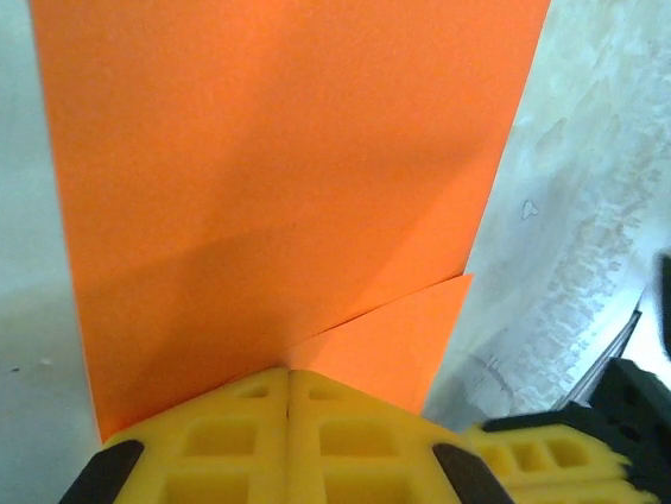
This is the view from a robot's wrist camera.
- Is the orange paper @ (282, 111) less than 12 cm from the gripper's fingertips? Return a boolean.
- True
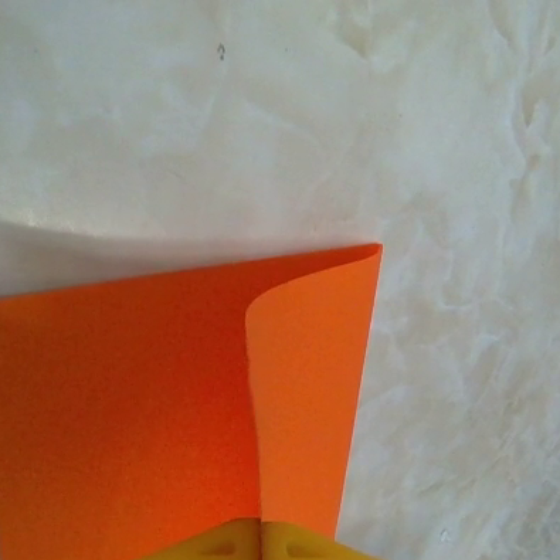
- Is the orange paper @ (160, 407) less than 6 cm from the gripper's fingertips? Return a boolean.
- True
